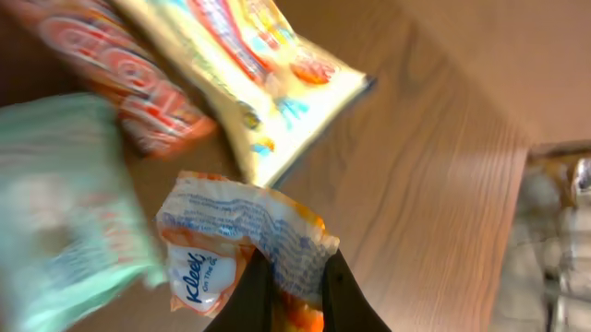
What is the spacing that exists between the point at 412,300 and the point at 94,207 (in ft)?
0.941

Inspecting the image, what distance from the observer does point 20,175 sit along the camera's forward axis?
0.510ft

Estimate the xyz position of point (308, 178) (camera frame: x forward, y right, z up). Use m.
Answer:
(0.262, 0.014, -0.012)

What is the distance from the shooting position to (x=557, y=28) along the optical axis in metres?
0.328

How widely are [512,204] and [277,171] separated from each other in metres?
0.341

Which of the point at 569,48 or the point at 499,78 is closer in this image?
the point at 569,48

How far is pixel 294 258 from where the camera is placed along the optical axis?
7.7 cm

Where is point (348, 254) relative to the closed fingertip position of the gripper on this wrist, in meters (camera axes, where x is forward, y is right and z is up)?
(0.176, 0.051, -0.047)

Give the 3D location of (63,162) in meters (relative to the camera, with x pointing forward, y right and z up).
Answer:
(0.164, -0.127, 0.001)

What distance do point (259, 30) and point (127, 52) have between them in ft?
0.314

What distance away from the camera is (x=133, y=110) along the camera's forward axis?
7.64 inches

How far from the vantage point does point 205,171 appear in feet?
0.733

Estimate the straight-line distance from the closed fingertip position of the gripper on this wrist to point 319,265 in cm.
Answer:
2.2

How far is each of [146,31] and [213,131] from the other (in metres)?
0.082

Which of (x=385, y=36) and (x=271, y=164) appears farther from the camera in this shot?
(x=385, y=36)

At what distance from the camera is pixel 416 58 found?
34.5 centimetres

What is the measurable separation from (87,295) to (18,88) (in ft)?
0.430

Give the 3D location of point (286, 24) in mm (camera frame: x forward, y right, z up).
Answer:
(258, -5, 121)

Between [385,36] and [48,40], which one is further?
[385,36]

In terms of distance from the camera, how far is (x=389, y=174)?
0.304 meters

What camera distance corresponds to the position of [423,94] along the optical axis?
34.3cm

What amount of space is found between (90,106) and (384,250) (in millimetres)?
266

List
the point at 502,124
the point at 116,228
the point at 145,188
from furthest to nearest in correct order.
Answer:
the point at 502,124, the point at 145,188, the point at 116,228

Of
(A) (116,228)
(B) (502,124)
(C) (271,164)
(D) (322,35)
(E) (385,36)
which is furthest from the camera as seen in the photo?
(B) (502,124)

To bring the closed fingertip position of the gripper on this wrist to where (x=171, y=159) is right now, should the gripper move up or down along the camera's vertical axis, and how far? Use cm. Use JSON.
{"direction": "up", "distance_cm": 3.9}

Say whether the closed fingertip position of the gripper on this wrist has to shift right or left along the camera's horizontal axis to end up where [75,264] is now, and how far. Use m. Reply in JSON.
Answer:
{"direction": "left", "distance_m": 0.113}

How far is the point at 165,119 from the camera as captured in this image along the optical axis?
20.4 centimetres
